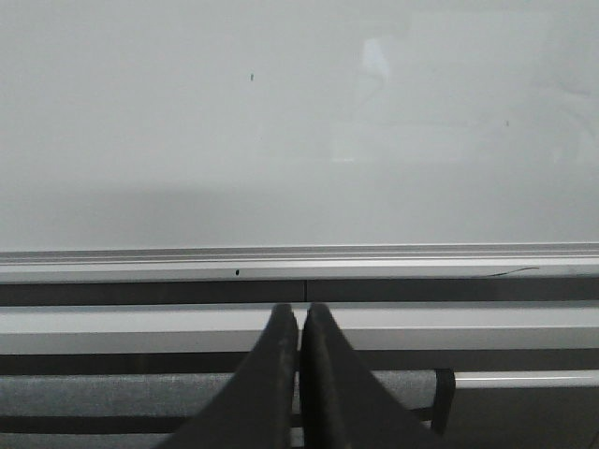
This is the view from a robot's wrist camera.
I'd like the distance from the camera to pixel [285, 266]. Report lengths in cm. Just the number. Answer: 22.6
So how far away from us is pixel [483, 407] in this picture? Report lengths in cm. Just the number. Answer: 29.3
How much distance separates the camera from pixel [190, 290]? Report lengths in cm. Just the number. Answer: 24.1
Tell me the distance from the viewpoint to pixel [105, 255]. Report lengths in cm. Just the number. Answer: 22.7
depth of pixel [517, 15]
Report lengths in cm. Just the number. Answer: 16.4
